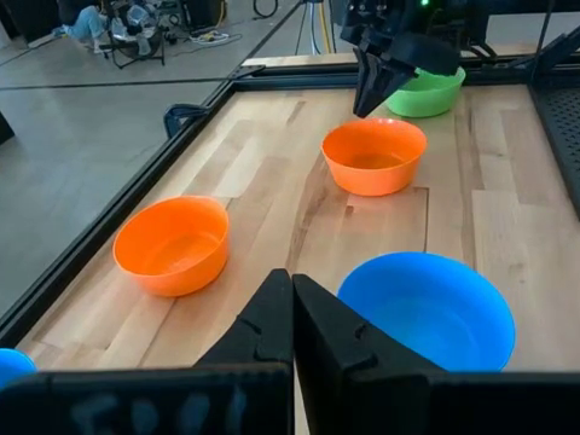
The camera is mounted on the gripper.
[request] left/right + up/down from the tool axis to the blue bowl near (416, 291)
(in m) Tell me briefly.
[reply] Slide 0.120 meters to the right and 0.112 meters down.
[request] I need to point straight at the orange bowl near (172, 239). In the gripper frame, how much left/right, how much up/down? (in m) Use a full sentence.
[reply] It's 0.111 meters to the left and 0.118 meters down in the gripper's frame.
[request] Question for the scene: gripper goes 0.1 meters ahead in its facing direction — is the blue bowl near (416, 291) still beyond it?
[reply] Yes
